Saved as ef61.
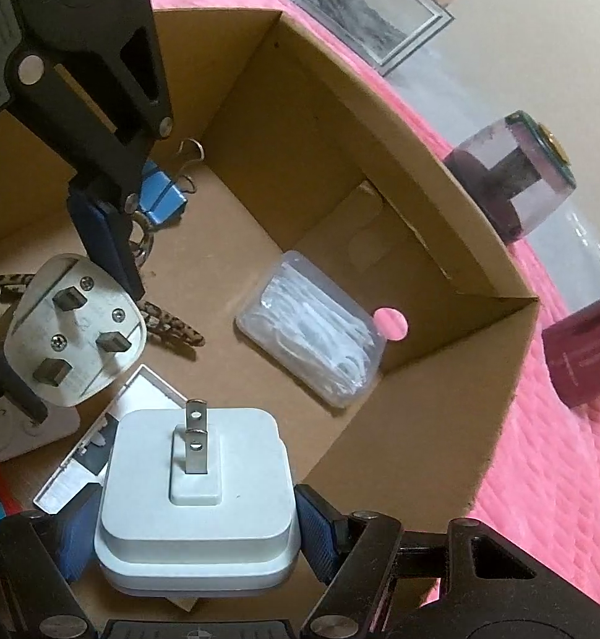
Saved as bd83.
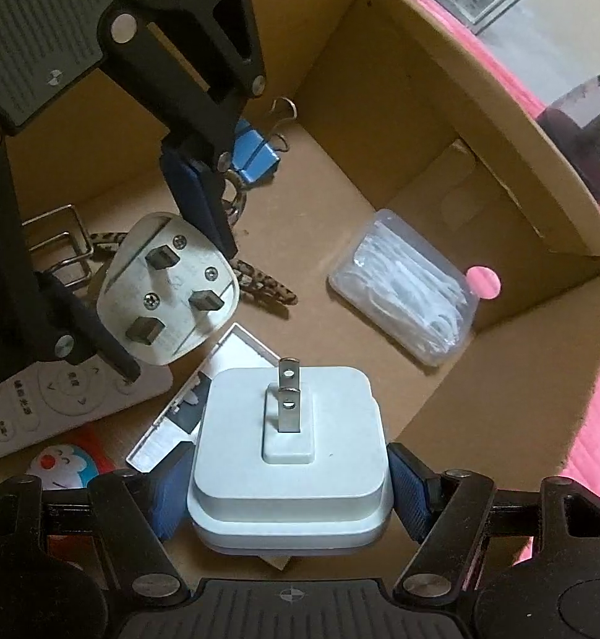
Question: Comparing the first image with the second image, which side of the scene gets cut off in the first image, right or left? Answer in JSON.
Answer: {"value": "left"}

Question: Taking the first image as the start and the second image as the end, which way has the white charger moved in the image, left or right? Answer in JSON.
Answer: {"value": "right"}

